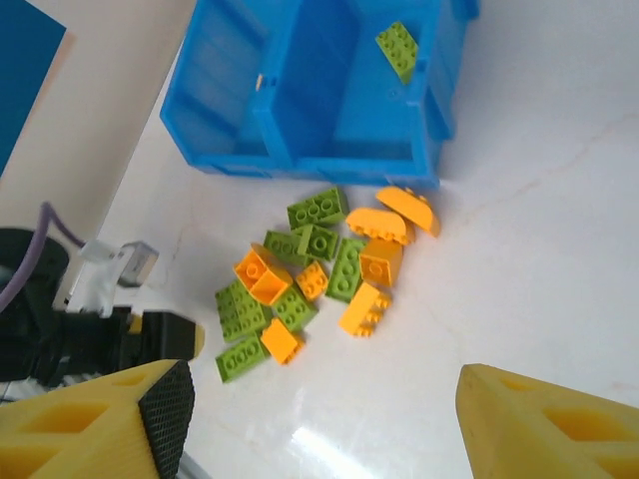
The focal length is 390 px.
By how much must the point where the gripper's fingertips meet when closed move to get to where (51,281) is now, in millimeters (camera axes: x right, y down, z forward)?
(-199, -2, 195)

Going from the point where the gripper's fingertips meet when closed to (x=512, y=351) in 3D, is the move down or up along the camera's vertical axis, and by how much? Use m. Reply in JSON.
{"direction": "down", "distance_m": 0.057}

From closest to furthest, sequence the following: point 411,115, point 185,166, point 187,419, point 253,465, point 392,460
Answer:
point 187,419, point 411,115, point 392,460, point 253,465, point 185,166

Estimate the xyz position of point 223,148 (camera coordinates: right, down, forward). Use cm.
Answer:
(-12.4, -12.0, 51.6)

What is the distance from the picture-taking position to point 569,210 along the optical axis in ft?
1.047

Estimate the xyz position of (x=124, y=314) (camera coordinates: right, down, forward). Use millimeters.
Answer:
(-176, 69, 356)

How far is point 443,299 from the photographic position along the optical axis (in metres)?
0.351

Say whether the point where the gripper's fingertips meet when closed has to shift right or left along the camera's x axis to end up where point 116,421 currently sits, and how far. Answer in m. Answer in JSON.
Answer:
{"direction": "left", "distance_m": 0.034}

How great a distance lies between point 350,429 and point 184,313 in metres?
0.261

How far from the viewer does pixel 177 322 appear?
37.2 centimetres

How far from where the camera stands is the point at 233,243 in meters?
0.492

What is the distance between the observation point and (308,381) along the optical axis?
397 millimetres

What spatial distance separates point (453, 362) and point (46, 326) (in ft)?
1.086

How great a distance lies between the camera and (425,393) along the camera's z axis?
339 mm

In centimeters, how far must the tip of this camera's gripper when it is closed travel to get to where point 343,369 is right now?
30.3

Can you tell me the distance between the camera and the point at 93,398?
72 millimetres

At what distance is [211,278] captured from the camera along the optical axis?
0.496 m

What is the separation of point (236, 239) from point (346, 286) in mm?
174

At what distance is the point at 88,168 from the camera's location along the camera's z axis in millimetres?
688

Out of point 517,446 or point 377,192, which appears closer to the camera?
point 517,446

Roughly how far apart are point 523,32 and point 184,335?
43.9cm

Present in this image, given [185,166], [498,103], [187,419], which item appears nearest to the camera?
[187,419]

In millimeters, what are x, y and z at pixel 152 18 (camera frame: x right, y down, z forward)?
(-298, -399, 701)

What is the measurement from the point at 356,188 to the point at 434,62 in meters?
0.152

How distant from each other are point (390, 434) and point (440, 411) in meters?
0.050

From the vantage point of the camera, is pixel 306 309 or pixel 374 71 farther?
pixel 374 71

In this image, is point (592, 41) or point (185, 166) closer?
point (592, 41)
